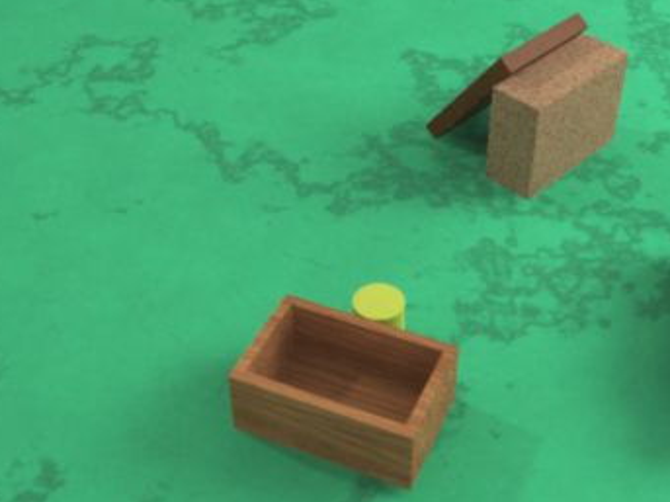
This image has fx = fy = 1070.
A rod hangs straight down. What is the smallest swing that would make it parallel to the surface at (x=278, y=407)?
Around 0°.

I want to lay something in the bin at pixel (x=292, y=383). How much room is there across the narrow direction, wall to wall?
Around 5.2 cm.

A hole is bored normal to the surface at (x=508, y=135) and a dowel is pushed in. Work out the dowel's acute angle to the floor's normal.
Around 90°.

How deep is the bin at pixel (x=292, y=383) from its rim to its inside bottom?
Around 3.4 cm.

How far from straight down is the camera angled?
Around 49°.

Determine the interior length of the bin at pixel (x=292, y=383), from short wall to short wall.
Around 8.6 cm.

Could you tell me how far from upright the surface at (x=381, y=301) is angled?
Around 90°.

